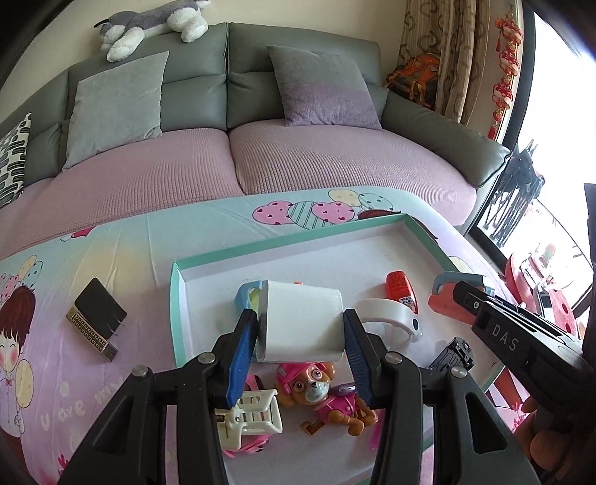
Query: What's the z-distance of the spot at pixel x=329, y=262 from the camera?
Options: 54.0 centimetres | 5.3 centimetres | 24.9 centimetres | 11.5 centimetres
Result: 24.9 centimetres
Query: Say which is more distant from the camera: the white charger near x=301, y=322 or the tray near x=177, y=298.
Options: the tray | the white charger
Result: the tray
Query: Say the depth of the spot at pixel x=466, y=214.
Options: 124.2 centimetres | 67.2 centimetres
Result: 67.2 centimetres
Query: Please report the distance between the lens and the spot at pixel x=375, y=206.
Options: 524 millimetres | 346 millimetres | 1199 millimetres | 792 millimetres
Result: 346 millimetres
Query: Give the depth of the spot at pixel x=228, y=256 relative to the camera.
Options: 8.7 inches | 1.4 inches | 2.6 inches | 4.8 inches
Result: 8.7 inches
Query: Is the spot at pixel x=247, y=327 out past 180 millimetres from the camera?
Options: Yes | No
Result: No
